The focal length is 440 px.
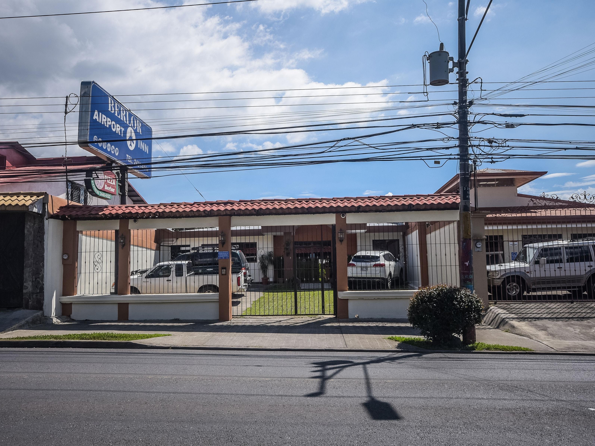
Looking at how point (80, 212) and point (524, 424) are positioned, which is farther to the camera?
point (80, 212)

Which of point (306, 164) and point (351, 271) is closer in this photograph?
point (306, 164)

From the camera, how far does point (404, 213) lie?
12207 mm

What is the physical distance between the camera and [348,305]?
12.0 metres

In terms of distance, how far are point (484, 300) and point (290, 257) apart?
1028 cm

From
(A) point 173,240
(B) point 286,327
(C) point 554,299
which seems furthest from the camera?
(A) point 173,240

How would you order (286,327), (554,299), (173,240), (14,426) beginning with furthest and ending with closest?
1. (173,240)
2. (554,299)
3. (286,327)
4. (14,426)

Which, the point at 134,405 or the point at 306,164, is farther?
the point at 306,164

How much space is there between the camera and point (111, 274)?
1384 cm

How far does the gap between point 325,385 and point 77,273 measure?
31.5 feet

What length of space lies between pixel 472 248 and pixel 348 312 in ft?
11.7

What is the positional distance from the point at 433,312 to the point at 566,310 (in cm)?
528

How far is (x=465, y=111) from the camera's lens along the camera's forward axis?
32.5ft

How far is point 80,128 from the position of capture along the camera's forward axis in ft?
44.5

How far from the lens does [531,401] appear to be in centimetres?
517

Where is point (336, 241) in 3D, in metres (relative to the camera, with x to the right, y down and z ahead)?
(1.07, 0.50, 12.23)

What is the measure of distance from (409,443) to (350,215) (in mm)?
8625

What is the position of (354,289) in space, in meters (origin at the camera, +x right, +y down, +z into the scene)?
(1.89, 2.21, 14.69)

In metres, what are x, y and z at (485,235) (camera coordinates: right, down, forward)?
(5.15, 0.35, 12.32)

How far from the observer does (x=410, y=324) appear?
1127 cm

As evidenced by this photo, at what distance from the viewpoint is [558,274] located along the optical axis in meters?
13.1

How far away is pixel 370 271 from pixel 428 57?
7.16 metres

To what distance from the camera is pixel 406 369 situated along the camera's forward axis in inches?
269
